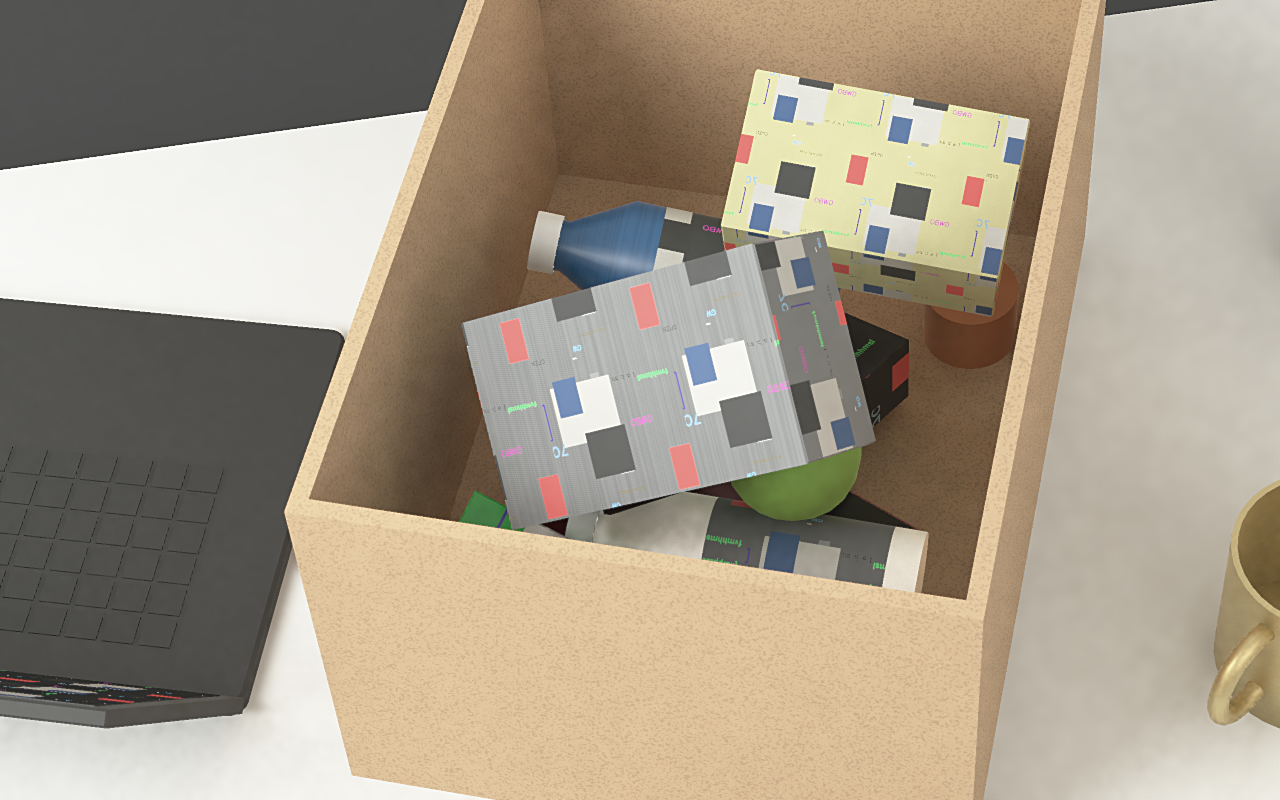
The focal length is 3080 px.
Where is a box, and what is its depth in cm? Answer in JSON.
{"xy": [669, 381], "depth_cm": 134.1}
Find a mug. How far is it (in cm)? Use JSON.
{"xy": [1250, 617], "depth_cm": 142.8}
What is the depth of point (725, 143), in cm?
166.0
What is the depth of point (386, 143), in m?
1.738
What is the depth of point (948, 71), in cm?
157.8
